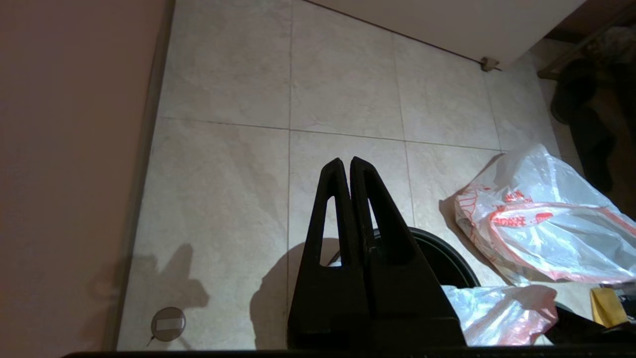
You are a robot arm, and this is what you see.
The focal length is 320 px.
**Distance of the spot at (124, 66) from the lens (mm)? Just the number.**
574

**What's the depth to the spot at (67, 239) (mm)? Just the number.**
424

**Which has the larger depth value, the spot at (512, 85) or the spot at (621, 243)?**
spot at (512, 85)

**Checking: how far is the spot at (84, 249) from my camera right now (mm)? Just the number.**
464

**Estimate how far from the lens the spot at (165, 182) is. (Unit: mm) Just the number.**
691

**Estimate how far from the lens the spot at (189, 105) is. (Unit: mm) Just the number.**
768

